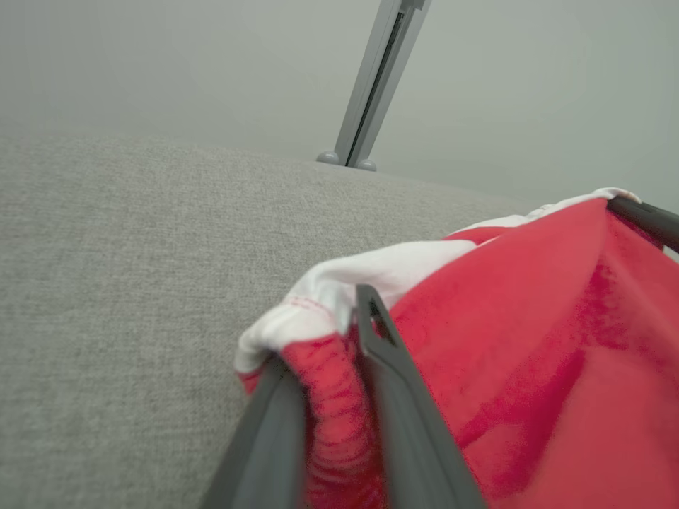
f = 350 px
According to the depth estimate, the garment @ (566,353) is 12.9 cm from the camera.
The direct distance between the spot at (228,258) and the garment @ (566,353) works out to 14.1 cm.
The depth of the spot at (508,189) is 74.5 cm.
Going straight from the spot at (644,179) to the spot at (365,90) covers 74.7 cm.
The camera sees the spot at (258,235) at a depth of 16.7 cm.
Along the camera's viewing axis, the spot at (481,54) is 55.1 cm out.
